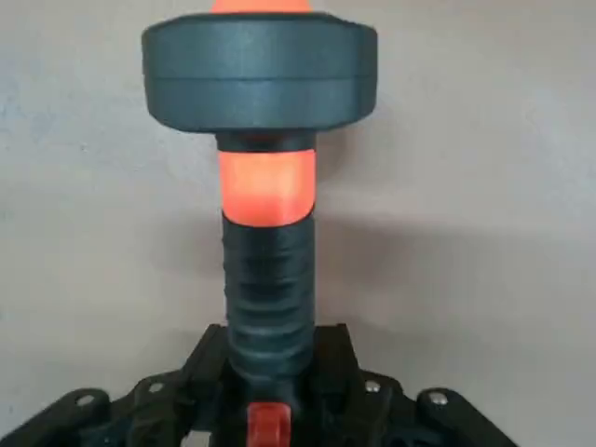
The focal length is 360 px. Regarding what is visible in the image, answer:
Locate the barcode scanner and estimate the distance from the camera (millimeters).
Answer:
(267, 233), 94 millimeters

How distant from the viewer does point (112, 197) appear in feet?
0.59

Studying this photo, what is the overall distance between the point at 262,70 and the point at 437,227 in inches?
5.33

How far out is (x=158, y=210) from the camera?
18.1 cm

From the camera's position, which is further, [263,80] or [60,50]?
[60,50]

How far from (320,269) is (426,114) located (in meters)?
0.09

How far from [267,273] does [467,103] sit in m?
0.14

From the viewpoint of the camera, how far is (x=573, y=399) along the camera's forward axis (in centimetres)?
18.9

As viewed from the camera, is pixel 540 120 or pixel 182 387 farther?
pixel 540 120

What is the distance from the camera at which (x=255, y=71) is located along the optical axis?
0.240 feet

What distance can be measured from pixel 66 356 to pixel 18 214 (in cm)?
7.8

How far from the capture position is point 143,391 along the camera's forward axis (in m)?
0.10

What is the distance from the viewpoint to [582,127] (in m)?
0.17

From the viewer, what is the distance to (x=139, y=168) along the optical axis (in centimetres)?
17.9

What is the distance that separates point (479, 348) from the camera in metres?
0.19

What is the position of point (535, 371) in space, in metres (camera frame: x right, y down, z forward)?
(0.124, 0.076, 0.188)

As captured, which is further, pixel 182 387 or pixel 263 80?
pixel 182 387

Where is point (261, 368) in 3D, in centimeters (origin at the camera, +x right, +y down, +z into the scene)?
(-1.2, 4.1, 10.4)
